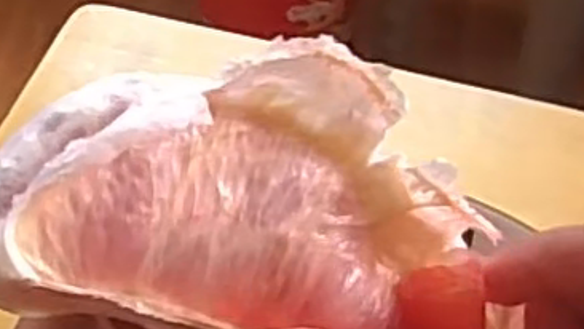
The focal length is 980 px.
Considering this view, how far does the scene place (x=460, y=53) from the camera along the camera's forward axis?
1.581 meters

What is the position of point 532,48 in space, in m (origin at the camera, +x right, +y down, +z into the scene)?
(0.323, -0.157, 1.373)

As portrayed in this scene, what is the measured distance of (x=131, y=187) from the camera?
0.639 ft

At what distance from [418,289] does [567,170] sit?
279mm

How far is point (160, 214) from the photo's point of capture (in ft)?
0.648

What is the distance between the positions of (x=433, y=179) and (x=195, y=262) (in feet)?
0.177

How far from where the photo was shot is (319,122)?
212 millimetres

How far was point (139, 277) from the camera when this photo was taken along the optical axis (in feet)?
0.645

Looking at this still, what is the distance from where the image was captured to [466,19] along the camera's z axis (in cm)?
157.4

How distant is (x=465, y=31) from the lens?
1573 millimetres

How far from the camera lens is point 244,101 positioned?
8.07 inches

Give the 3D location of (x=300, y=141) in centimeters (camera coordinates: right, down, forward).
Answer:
(0.2, -0.5, 21.2)

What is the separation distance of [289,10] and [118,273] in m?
1.235

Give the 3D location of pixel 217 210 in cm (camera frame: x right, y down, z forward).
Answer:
(-1.6, 0.9, 20.4)

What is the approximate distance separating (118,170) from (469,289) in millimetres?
83

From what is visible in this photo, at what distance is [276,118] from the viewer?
20.9 centimetres
